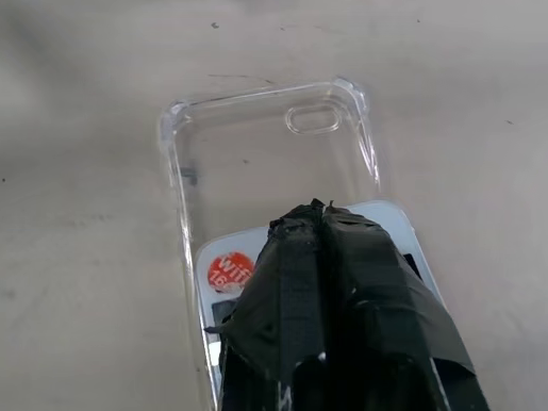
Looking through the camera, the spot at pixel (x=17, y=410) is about 3.6 inches away.
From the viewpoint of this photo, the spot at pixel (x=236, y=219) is 4.3 inches away.
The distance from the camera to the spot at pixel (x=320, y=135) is 4.7 inches.
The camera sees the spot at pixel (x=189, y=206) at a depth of 4.3 inches.
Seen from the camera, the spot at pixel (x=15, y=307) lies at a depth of 3.8 inches.
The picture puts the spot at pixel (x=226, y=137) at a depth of 4.6 inches.
